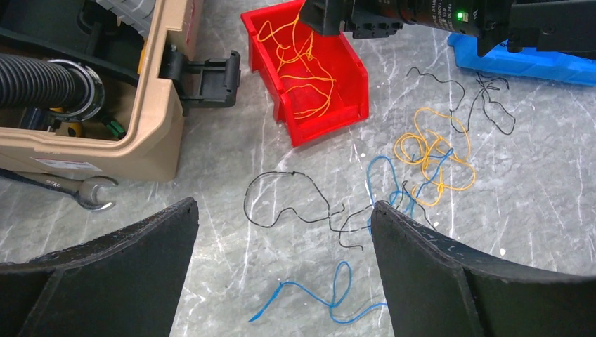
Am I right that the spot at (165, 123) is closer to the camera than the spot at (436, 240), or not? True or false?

false

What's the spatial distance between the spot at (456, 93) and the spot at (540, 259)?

Best guess: 282 mm.

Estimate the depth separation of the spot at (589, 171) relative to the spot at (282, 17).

83 mm.

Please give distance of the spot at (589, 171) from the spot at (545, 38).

Straight line: 465 mm.

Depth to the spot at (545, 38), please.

Its depth is about 180 mm.

